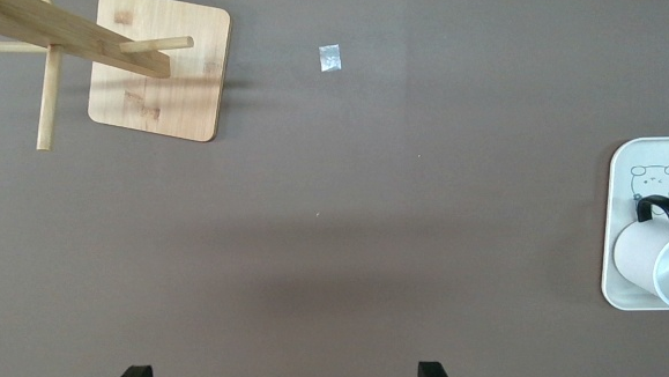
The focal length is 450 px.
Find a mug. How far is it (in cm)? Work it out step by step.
Pixel: (648, 251)
Edges: (648, 197), (648, 292)
Size in pixels = 292 − 197 = 95 px
Physical size ≈ 10.9 cm
Distance from the camera = focal length × physical size ÷ size in pixels = 450 × 10.9 ÷ 95 = 51.6 cm
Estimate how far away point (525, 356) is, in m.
0.591
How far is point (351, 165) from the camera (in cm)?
56.1
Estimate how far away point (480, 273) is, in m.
0.576
